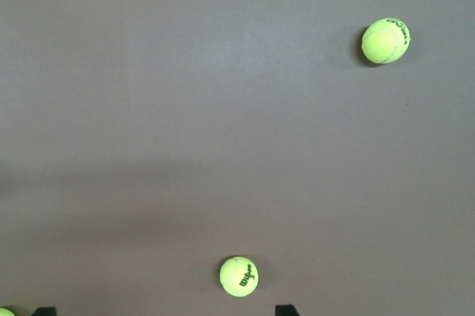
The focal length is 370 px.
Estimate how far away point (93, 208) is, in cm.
67.3
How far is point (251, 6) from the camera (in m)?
0.596
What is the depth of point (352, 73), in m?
0.614
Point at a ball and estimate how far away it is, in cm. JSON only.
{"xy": [385, 40], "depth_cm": 54.8}
